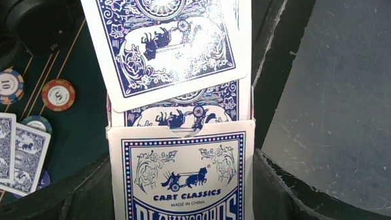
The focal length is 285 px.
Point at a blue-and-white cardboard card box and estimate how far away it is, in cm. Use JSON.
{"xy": [183, 209], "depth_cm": 12.4}
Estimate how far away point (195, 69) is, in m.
0.124
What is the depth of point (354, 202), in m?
0.465
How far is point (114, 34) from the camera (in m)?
0.114
